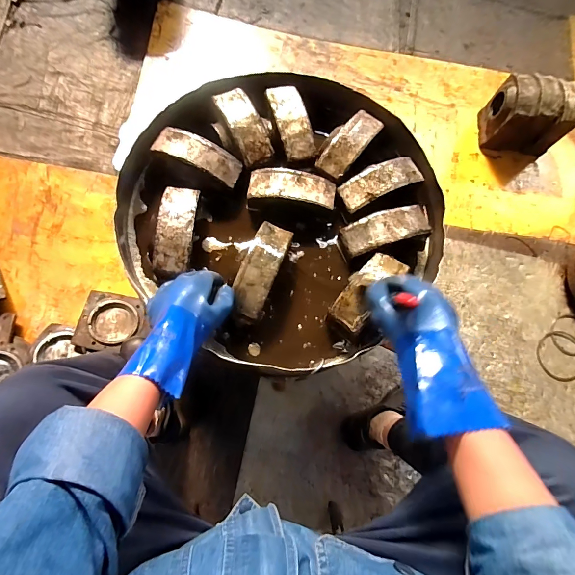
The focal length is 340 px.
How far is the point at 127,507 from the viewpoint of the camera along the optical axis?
282mm

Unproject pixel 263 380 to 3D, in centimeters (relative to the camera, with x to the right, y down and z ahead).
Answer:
(-6.3, 24.4, 88.1)

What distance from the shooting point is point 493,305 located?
980 millimetres

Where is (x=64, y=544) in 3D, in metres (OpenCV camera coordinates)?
(-0.157, 0.180, 0.233)

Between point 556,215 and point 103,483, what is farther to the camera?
point 556,215

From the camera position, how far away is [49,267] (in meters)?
0.995

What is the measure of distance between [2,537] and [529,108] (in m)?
1.424

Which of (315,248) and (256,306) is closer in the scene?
(256,306)

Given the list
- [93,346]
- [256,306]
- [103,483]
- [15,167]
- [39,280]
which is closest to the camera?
[103,483]

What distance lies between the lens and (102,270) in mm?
999

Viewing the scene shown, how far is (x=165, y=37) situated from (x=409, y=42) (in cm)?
93.4

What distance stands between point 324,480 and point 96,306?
74.4 centimetres

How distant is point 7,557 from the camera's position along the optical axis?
0.205 meters

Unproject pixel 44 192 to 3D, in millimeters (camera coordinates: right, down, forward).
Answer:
(-774, -302, 1075)

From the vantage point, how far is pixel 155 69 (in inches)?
47.96

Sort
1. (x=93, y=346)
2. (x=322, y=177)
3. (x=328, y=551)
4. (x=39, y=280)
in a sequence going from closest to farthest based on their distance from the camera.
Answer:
(x=328, y=551) → (x=322, y=177) → (x=93, y=346) → (x=39, y=280)

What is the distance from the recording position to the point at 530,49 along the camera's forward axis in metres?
1.370

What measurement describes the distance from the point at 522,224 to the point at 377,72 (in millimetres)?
749

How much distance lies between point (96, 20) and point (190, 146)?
1143 millimetres

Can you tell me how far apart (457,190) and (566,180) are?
385mm

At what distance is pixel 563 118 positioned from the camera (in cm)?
105.2

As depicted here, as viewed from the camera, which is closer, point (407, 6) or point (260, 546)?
point (260, 546)

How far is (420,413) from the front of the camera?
359mm
